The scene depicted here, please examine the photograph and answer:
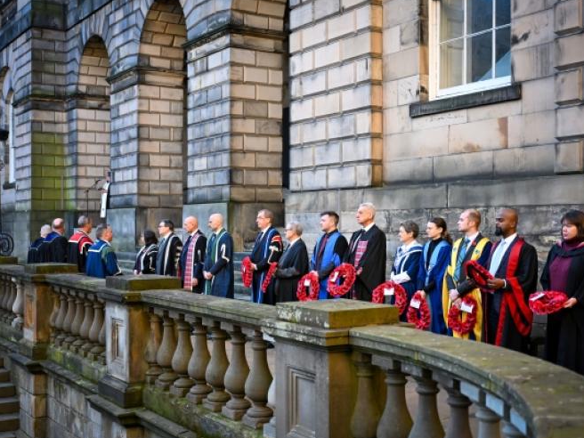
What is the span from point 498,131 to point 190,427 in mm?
5488

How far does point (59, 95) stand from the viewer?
2387 centimetres

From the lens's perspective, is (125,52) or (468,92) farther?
(125,52)

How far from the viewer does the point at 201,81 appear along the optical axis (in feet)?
50.7

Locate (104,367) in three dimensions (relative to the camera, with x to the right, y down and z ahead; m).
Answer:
(-1.72, 1.36, 7.20)

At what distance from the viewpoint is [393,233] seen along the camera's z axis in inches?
419

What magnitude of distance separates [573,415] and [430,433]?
1287mm

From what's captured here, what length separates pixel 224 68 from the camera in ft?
48.1

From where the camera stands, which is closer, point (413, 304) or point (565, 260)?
point (565, 260)

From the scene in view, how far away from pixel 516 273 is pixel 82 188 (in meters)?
18.9

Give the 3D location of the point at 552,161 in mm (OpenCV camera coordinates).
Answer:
(2864, -631, 8551)

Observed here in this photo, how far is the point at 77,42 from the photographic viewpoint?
2264cm

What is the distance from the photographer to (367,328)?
3888 millimetres

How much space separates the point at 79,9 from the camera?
2226 cm

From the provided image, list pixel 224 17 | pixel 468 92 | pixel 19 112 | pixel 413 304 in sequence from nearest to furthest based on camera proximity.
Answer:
1. pixel 413 304
2. pixel 468 92
3. pixel 224 17
4. pixel 19 112

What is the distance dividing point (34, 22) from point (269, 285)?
17026 millimetres

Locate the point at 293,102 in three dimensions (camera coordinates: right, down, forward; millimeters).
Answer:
(22, -1882, 12655)

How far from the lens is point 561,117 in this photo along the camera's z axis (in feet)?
26.5

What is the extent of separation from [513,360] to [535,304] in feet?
10.2

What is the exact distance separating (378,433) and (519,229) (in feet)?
17.5

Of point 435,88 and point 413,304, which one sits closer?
point 413,304

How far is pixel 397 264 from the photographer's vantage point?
7806 millimetres

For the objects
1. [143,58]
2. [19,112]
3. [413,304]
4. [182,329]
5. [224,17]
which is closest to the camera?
[182,329]
